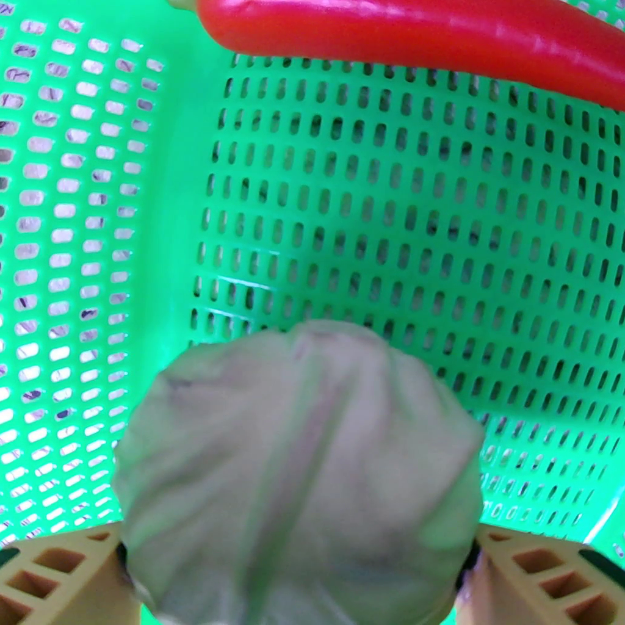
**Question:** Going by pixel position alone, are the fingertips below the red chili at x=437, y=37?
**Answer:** yep

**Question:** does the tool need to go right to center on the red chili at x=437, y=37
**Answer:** yep

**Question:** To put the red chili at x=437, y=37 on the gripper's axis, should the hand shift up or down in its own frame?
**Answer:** up

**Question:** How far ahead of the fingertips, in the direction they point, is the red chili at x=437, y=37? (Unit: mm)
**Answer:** 43

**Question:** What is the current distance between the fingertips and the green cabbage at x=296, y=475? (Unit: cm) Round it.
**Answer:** 3

